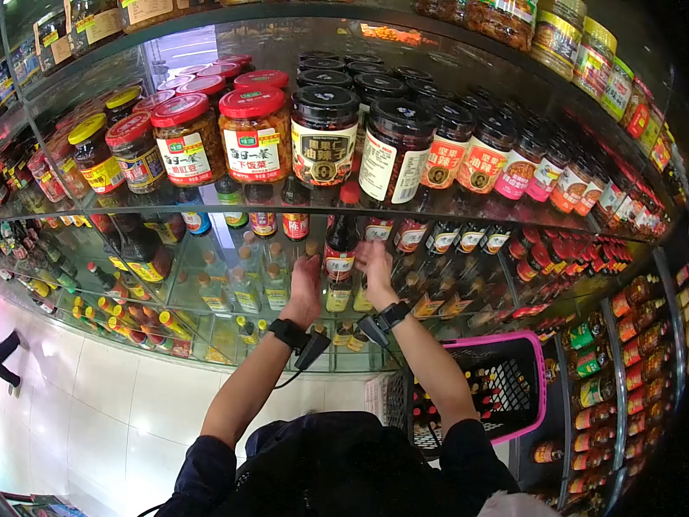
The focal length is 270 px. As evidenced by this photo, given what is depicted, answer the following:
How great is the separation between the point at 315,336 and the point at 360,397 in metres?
1.14

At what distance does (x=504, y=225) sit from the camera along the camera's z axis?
1.861 ft

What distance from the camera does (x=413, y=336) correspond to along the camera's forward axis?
0.42 metres

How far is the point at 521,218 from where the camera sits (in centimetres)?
54.1

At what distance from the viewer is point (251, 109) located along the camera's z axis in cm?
20.6

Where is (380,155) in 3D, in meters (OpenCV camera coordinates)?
(0.035, -0.093, 0.227)

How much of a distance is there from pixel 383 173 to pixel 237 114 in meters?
0.15

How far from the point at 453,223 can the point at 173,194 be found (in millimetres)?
619

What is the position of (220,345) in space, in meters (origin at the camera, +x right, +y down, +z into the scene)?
(-0.555, 0.412, 1.077)

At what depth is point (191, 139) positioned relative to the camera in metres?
0.21

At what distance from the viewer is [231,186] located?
0.51 meters

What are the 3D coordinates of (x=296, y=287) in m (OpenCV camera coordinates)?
(-0.081, 0.050, 0.444)

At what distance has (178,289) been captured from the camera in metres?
0.83

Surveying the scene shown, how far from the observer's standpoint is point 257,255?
0.72 meters

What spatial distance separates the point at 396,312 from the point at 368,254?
5.62 inches

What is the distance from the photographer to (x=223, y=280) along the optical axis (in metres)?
0.70
